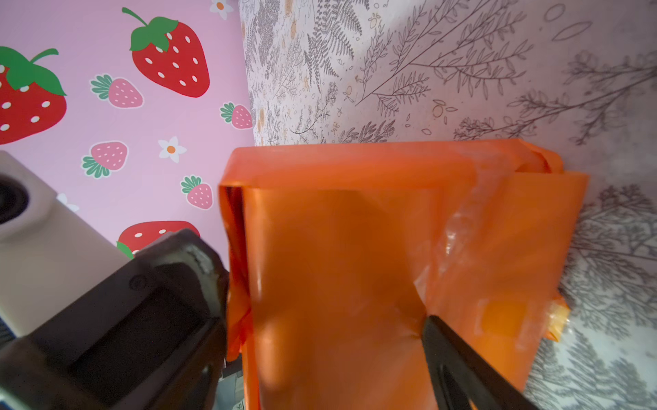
Could you estimate how far the point at [160, 397] is from the camera, in cm? Number only. Answer: 6.1
Depth check: which is nearer the camera, the point at [576, 391] or the point at [269, 129]? Answer: point at [576, 391]
The point at [96, 62] closer than 100 centimeters to the lens? Answer yes or no. Answer: yes
How far away does the point at [371, 335] sit from the point where this was shot, in cm? Number only. Answer: 9.7
